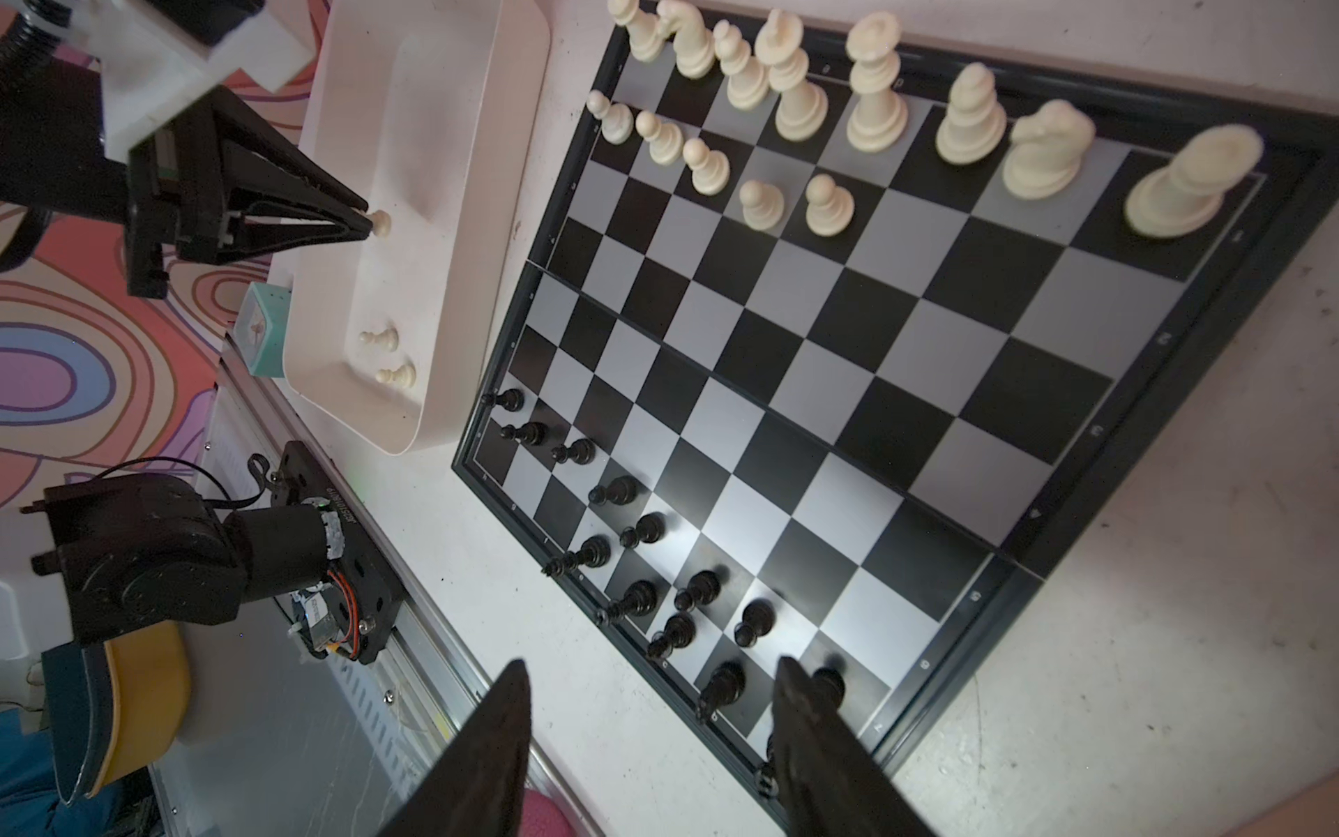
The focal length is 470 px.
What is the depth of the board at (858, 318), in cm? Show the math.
Real size ≈ 21.9 cm
Edges: (626, 141), (1101, 504)
Size in the image = sqrt((1101 - 626)^2 + (504 - 141)^2) = 598 px
Depth = focal length * real size / size in the image = 470 * 21.9 / 598 = 17.2 cm
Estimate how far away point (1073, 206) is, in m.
0.137
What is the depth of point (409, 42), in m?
0.349
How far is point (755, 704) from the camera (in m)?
0.184
